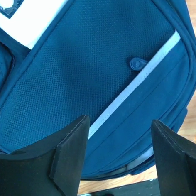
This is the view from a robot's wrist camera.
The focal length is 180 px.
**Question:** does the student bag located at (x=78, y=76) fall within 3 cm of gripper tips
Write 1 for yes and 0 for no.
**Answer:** 0

